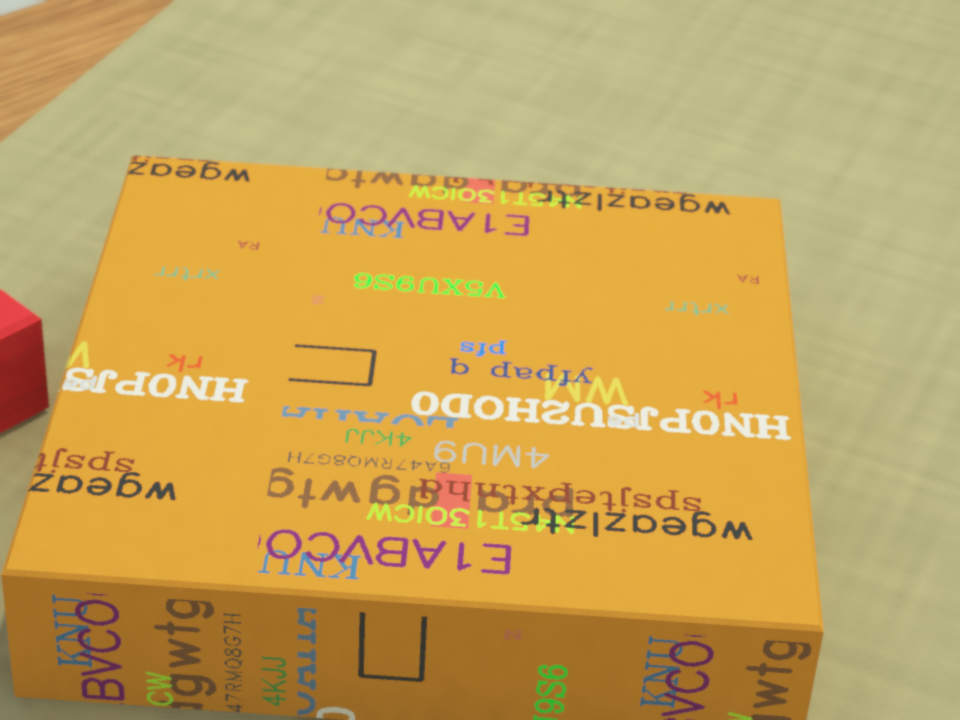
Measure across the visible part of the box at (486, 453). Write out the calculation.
Actual span ≈ 14.4 cm
Edge pixels: (48, 424), (807, 475)
Span in the image = √((807 - 48)² + (475 - 424)²) = 761 px
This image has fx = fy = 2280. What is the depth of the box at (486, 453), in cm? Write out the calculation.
Distance from the camera = focal length × actual span / span in the image = 2280 × 14.4 / 761 = 43.1 cm
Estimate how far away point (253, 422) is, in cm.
43.5
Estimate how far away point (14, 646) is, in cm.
41.0
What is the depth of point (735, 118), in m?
0.592
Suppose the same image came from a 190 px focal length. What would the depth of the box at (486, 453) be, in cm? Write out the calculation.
Distance from the camera = focal length × actual span / span in the image = 190 × 14.4 / 761 = 3.6 cm
